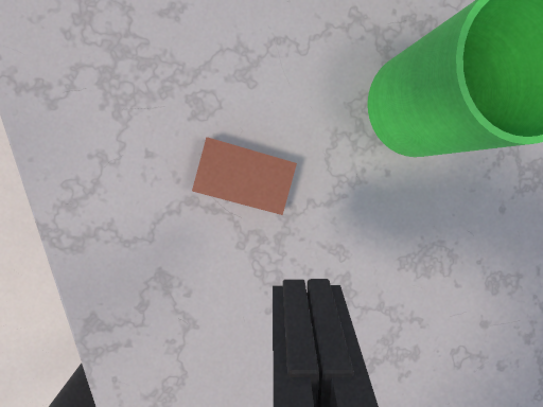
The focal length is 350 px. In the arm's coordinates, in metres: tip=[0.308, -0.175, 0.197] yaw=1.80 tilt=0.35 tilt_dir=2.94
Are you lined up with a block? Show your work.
Block: pixel (244, 176)
Spot straight below the gripper: (262, 244)
Gap right in the picture ≈ -0.011 m
Gap up in the picture ≈ 0.042 m
Picture right, in the arm's axes = (cos(yaw), sin(yaw)) = (cos(1.80), sin(1.80)) = (-0.227, 0.974)
Picture up, in the arm's axes = (-sin(yaw), cos(yaw)) = (-0.974, -0.227)
Move = gap right * picture right + gap up * picture up = -0.011 * (-0.227, 0.974) + 0.042 * (-0.974, -0.227) = (-0.038, -0.020) m
Goal = tip + move = (0.308, -0.175) + (-0.038, -0.020) = (0.270, -0.195) m
Length of the move = sqrt((-0.038)^2 + (-0.020)^2) = 0.043 m
Lined up (within 0.02 m)? 0.043 >= 0.02, so no
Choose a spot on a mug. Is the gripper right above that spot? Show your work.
Mug: pixel (437, 94)
Spot straight below the gripper: (262, 244)
Gap right in the picture ≈ 0.069 m
Gap up in the picture ≈ 0.075 m
Picture right, in the arm's axes = (cos(yaw), sin(yaw)) = (cos(1.80), sin(1.80)) = (-0.227, 0.974)
Picture up, in the arm's axes = (-sin(yaw), cos(yaw)) = (-0.974, -0.227)
Move = gap right * picture right + gap up * picture up = 0.069 * (-0.227, 0.974) + 0.075 * (-0.974, -0.227) = (-0.089, 0.050) m
Goal = tip + move = (0.308, -0.175) + (-0.089, 0.050) = (0.219, -0.125) m
Length of the move = sqrt((-0.089)^2 + 0.050^2) = 0.102 m
Lined up (within 0.02 m)? 0.102 >= 0.02, so no
